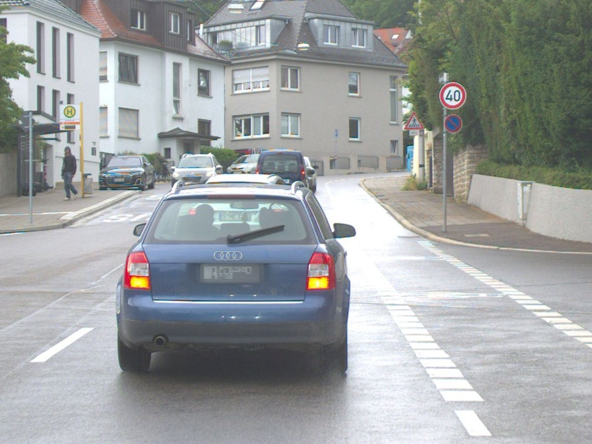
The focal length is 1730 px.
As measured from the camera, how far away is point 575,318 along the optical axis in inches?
729

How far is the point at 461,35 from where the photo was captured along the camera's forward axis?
56.6 meters

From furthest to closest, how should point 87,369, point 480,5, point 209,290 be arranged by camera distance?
point 480,5, point 87,369, point 209,290

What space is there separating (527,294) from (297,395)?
9883 mm

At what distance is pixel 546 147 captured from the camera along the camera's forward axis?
141 ft

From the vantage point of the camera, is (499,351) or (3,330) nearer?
(499,351)

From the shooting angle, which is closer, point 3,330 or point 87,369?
point 87,369

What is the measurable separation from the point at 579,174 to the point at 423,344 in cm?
2240

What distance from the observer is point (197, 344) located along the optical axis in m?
11.8

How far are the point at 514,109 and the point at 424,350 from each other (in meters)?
31.8

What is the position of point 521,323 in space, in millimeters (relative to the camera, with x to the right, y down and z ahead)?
(2341, 1041, 18025)

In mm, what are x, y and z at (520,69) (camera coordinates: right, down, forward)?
(5605, -3768, 43242)

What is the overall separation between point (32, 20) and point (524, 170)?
3671cm

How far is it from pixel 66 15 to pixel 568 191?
152 ft

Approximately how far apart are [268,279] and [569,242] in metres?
24.5

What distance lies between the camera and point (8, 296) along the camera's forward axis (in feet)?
71.2

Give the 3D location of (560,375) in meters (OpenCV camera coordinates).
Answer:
(2.04, 1.17, 13.45)

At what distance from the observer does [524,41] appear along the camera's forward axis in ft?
129

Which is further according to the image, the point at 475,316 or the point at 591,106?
the point at 591,106

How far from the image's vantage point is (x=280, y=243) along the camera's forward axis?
12090 mm

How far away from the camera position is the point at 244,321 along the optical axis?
465 inches

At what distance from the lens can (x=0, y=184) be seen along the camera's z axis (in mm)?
60150

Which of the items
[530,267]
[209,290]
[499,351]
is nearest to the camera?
[209,290]
